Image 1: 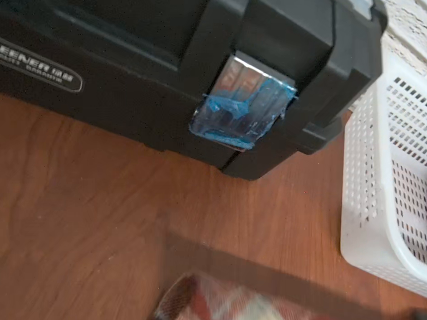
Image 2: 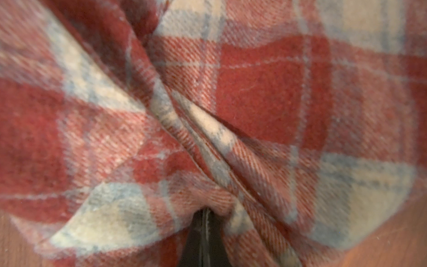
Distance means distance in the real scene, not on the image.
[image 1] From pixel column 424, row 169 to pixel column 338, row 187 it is 201 millimeters.
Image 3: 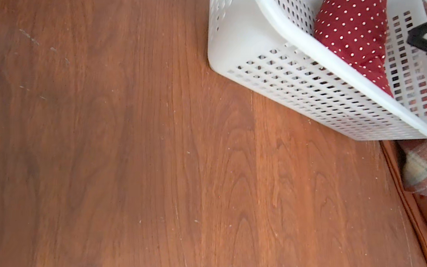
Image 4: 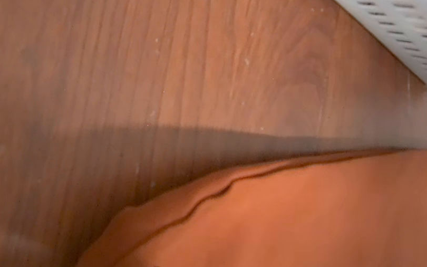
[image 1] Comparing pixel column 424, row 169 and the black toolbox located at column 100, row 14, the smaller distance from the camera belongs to the black toolbox located at column 100, row 14.
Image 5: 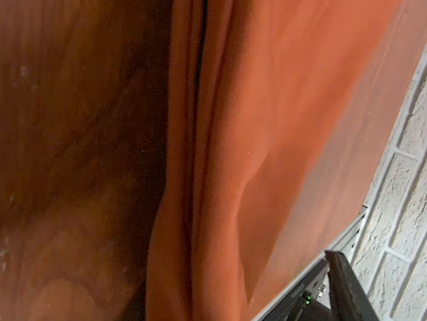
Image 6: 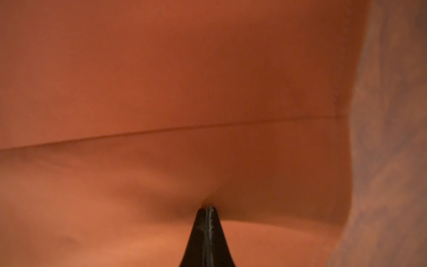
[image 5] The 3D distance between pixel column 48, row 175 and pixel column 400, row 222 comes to 656 millimeters.
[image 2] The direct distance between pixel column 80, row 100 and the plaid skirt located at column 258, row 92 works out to 79 millimeters.
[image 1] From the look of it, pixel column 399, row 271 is 255 millimeters from the camera.
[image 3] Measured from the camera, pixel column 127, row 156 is 196 millimeters away.
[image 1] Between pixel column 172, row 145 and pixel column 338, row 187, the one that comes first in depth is pixel column 172, row 145.
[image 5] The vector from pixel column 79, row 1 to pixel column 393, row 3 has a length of 304 millimeters.
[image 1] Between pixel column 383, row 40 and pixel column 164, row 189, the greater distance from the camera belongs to pixel column 383, row 40.
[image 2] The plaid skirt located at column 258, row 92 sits 80 millimeters from the camera.
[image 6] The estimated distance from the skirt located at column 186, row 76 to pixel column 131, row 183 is 65 millimeters.
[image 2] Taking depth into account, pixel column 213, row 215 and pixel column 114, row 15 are 101 millimeters apart.
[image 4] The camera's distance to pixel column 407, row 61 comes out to 225 millimeters.
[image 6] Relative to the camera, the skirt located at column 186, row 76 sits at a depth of 75 millimeters.
